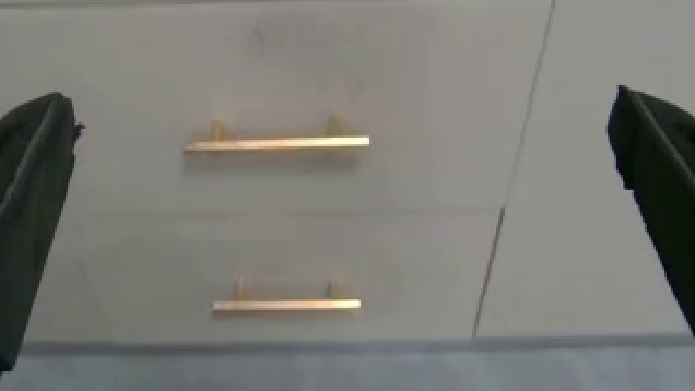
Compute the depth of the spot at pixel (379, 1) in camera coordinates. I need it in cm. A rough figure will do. That's 49 centimetres.
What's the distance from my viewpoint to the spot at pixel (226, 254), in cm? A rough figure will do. Somewhere near 70 centimetres.
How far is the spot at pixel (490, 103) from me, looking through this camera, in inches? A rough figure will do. I'd estimate 22 inches.
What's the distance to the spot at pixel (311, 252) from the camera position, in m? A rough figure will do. Roughly 0.70 metres from the viewpoint.
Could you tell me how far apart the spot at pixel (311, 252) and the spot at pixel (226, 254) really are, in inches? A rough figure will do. Close to 3 inches.
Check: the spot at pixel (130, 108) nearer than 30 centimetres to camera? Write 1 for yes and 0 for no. 0
